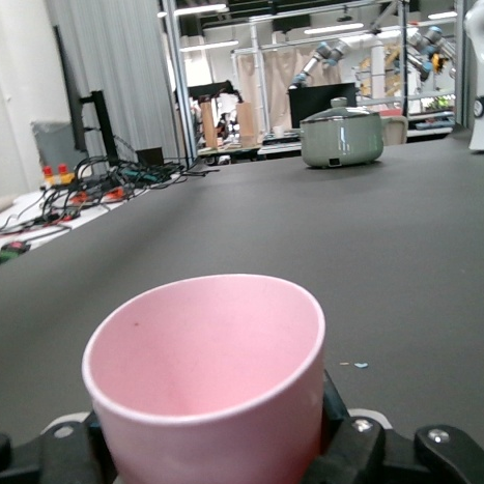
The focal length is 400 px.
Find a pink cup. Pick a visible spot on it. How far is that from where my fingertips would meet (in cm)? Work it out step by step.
Where the fingertips would meet: pixel (228, 404), depth ≈ 16.4 cm
Pink cup: pixel (203, 370), depth ≈ 15.2 cm
Forward = object depth - fingertip depth = 15.2 - 16.4 = -1.2 cm
Right of the fingertips ≈ -0.9 cm
Down from the fingertips ≈ -1.8 cm
Straight-line distance = √(forward² + right² + down²) = √((-1.2)² + (-0.9)² + (-1.8)²) = 2.3 cm
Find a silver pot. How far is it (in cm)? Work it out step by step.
Position in the image: (341, 135)
Edge pixels: (301, 134), (381, 129)
Size in pixels = √((381 - 301)² + (134 - 129)²) = 80 px
True size ≈ 22.9 cm
Distance = focal length × true size / size in pixels = 400 × 22.9 / 80 = 114.5 cm
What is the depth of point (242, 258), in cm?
45.3
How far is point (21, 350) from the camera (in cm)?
30.1
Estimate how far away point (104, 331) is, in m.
0.121
